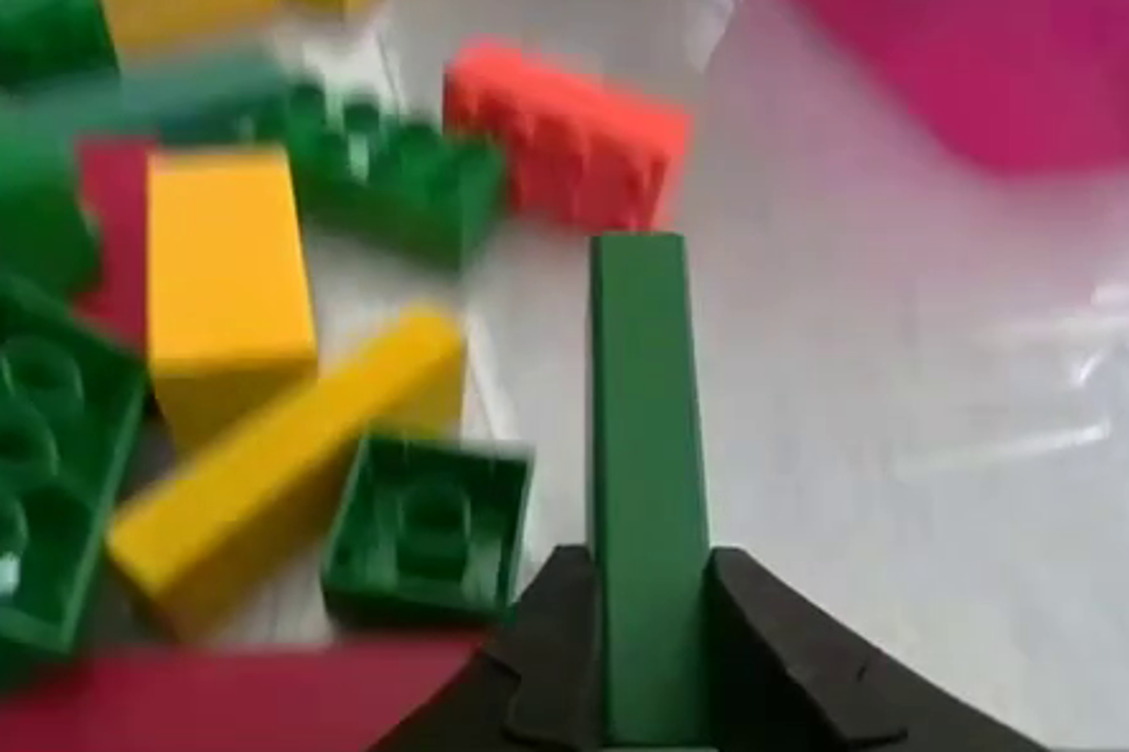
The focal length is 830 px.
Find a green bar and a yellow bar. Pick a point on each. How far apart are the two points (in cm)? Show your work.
Green bar: pixel (649, 517), depth ≈ 10.3 cm
Yellow bar: pixel (209, 529), depth ≈ 13.5 cm
Offset in the image plane ≈ 6.9 cm
Depth offset = 13.5 - 10.3 = 3.2 cm
Distance = √(offset in the image plane² + depth offset²) = √(6.9² + 3.2²) = 7.6 cm
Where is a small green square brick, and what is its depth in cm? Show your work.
Position in the image: (423, 550)
Edge pixels: (335, 522), (518, 554)
Size in pixels = √((518 - 335)² + (554 - 522)²) = 186 px
Physical size ≈ 3.2 cm
Depth = focal length · physical size / size in pixels = 830 · 3.2 / 186 = 14.3 cm
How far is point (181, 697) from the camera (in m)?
0.128
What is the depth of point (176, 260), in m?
0.162
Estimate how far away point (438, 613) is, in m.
0.139
